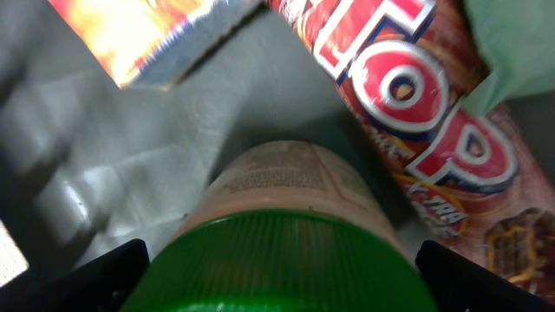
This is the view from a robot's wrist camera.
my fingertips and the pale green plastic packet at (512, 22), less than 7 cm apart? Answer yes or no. No
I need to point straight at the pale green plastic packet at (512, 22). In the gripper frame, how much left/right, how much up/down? Right 6.5 cm and up 7.1 cm
